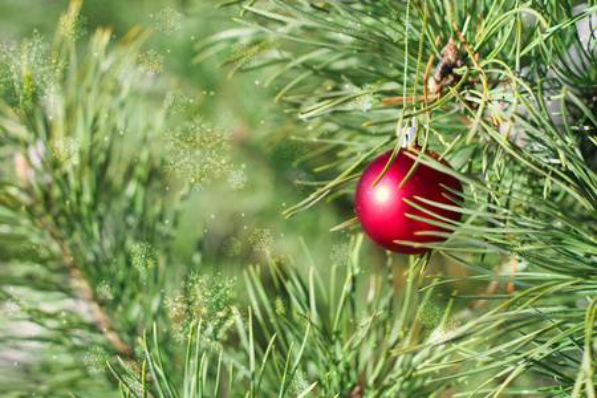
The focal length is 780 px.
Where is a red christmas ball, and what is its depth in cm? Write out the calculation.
Location: (394, 207)
Edges: (357, 214), (461, 187)
Apparent span = √((461 - 357)² + (214 - 187)²) = 107 px
Physical span ≈ 4.0 cm
Depth = focal length × physical span / apparent span = 780 × 4.0 / 107 = 29.2 cm
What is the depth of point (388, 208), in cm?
29.1
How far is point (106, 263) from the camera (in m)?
0.378
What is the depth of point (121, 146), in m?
0.392
